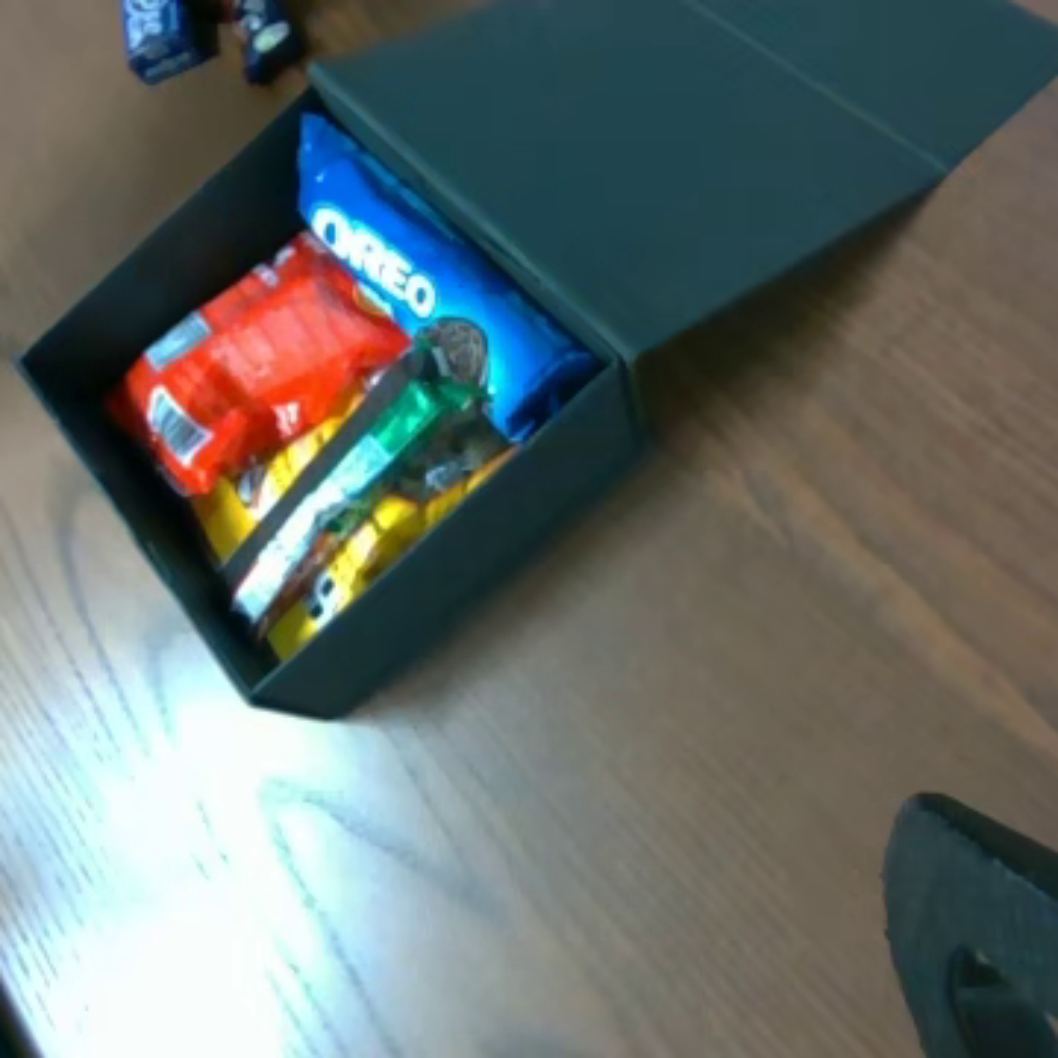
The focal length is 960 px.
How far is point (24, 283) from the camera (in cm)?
53.6
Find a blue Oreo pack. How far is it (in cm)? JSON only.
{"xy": [454, 298], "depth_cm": 36.0}
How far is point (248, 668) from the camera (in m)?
0.354
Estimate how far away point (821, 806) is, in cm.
34.4
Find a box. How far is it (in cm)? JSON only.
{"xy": [656, 142], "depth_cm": 39.0}
